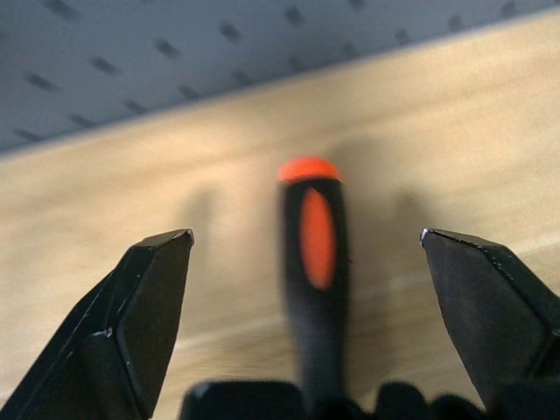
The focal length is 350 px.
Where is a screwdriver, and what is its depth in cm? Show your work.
Pixel: (317, 262)
Edge pixels: (282, 284), (348, 281)
Span in pixels = √((348 − 282)² + (284 − 281)²) = 66 px
True span ≈ 2.3 cm
Depth = focal length × true span ÷ span in pixels = 350 × 2.3 ÷ 66 = 12.2 cm
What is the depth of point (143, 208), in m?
0.152
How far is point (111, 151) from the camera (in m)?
0.164
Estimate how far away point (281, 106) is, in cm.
16.2
